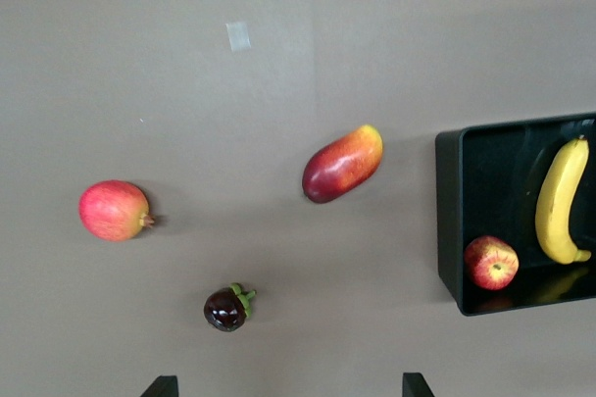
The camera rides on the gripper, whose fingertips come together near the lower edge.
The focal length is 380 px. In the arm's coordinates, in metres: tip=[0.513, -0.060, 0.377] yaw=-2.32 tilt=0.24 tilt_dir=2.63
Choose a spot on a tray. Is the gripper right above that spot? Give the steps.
Tray: at (450, 226)
Going straight down, the gripper lands at: (292, 198)
Gap right in the image ≈ 0.205 m
Gap up in the image ≈ -0.034 m
Image right, in the arm's axes = (cos(yaw), sin(yaw)) = (cos(-2.32), sin(-2.32)) = (-0.681, -0.732)
Image up, in the arm's axes = (-sin(yaw), cos(yaw)) = (0.732, -0.681)
Move = gap right × image right + gap up × image up = 0.205 × (-0.681, -0.732) + (-0.034) × (0.732, -0.681) = (-0.164, -0.127) m
New position = tip + move = (0.513, -0.060) + (-0.164, -0.127) = (0.349, -0.187) m
Length of the move = √((-0.164)² + (-0.127)²) = 0.207 m
Lined up (within 0.02 m)? 0.207 ≥ 0.02, so no
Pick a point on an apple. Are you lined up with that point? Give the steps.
Apple: at (491, 262)
Going straight down, the gripper lands at: (292, 198)
Gap right in the image ≈ 0.266 m
Gap up in the image ≈ -0.085 m
Image right, in the arm's axes = (cos(yaw), sin(yaw)) = (cos(-2.32), sin(-2.32)) = (-0.681, -0.732)
Image up, in the arm's axes = (-sin(yaw), cos(yaw)) = (0.732, -0.681)
Move = gap right × image right + gap up × image up = 0.266 × (-0.681, -0.732) + (-0.085) × (0.732, -0.681) = (-0.243, -0.137) m
New position = tip + move = (0.513, -0.060) + (-0.243, -0.137) = (0.270, -0.197) m
Length of the move = √((-0.243)² + (-0.137)²) = 0.279 m
Lined up (within 0.02 m)? 0.279 ≥ 0.02, so no
